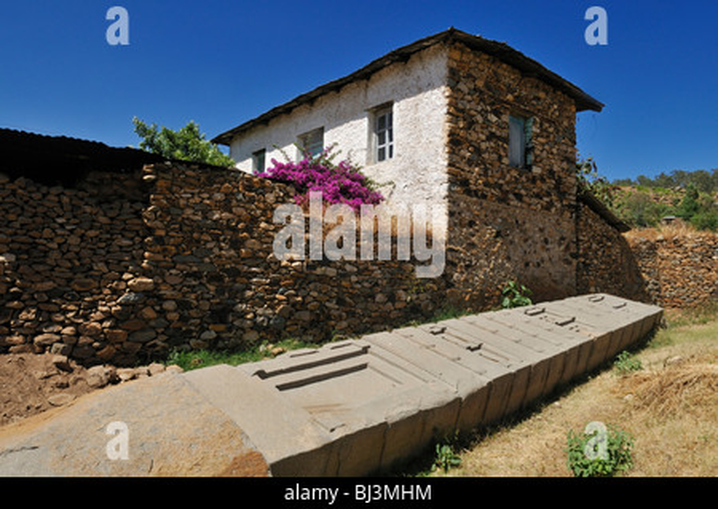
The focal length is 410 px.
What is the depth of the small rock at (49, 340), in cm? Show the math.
Endpoints: (33, 339), (61, 339)
Physical size ≈ 26.8 cm
Size in the image = 61 − 33 = 28 px
Depth = focal length × physical size / size in the image = 410 × 26.8 / 28 = 392.4 cm
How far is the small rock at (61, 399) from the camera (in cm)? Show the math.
Endpoints: (48, 402), (75, 397)
Physical size ≈ 24.0 cm
Size in the image = √((75 − 48)² + (402 − 397)²) = 27 px
Depth = focal length × physical size / size in the image = 410 × 24.0 / 27 = 364.4 cm
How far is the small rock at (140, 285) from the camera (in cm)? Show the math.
Endpoints: (127, 285), (154, 283)
Physical size ≈ 29.7 cm
Size in the image = √((154 − 127)² + (285 − 283)²) = 27 px
Depth = focal length × physical size / size in the image = 410 × 29.7 / 27 = 451.0 cm
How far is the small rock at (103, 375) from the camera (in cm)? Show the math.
Endpoints: (84, 377), (117, 377)
Physical size ≈ 31.9 cm
Size in the image = 117 − 84 = 33 px
Depth = focal length × physical size / size in the image = 410 × 31.9 / 33 = 396.3 cm
